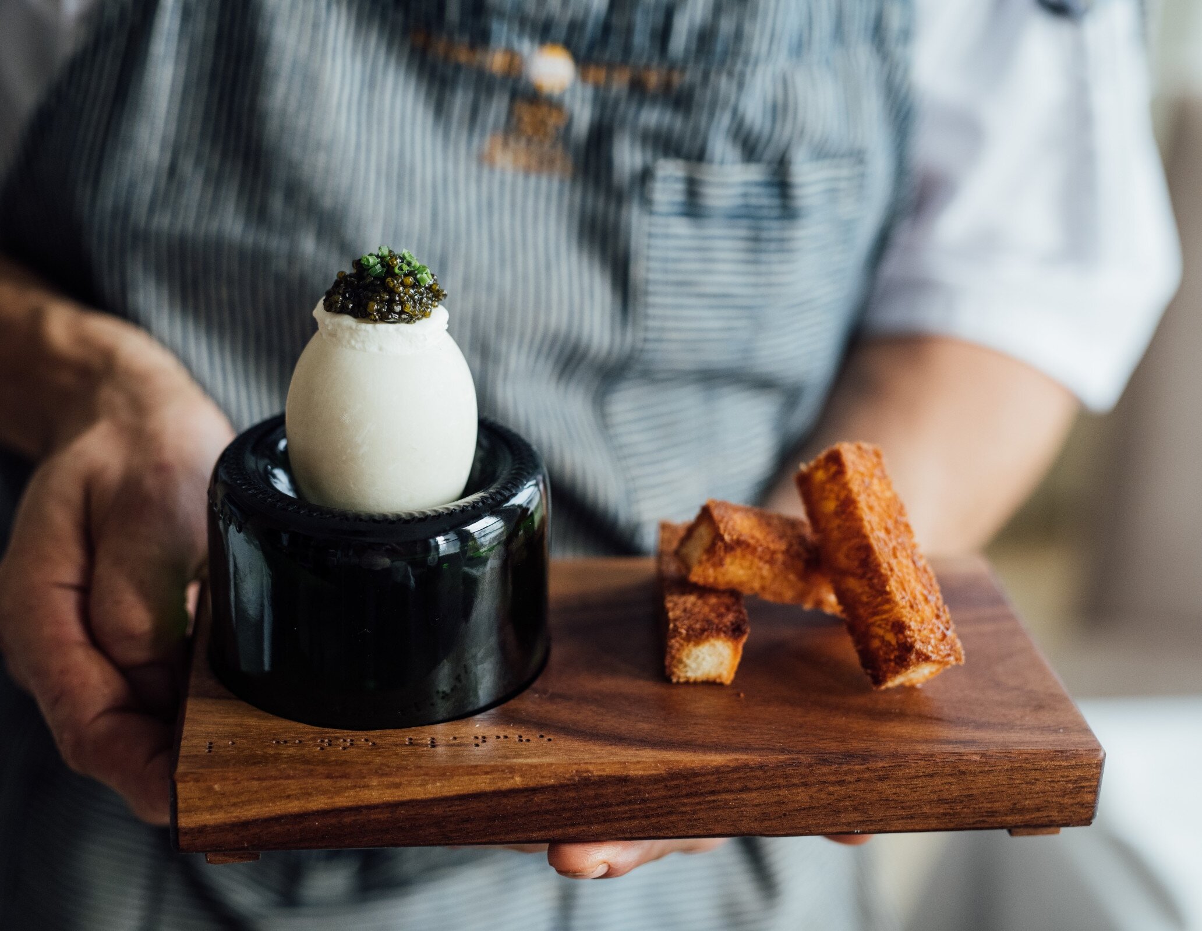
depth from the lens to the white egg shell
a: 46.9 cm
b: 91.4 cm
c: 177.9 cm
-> a
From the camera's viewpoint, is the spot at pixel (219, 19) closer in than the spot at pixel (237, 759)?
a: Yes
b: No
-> b
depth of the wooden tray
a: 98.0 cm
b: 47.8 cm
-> b
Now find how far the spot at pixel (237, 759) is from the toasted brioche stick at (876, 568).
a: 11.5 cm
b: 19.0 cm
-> b
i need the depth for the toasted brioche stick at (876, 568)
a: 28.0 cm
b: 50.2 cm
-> b
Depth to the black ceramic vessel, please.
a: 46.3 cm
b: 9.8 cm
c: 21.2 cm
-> a
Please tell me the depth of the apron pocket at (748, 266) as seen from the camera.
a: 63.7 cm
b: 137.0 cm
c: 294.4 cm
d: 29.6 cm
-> a
